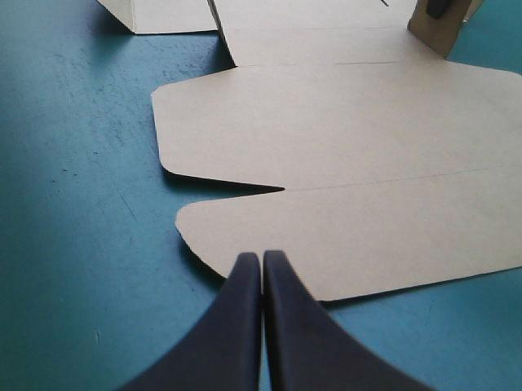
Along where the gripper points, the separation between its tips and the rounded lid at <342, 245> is 17.8 cm.
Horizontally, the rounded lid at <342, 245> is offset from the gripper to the right.
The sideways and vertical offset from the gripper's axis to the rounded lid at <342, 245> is 6.7 cm right and 9.4 cm down.
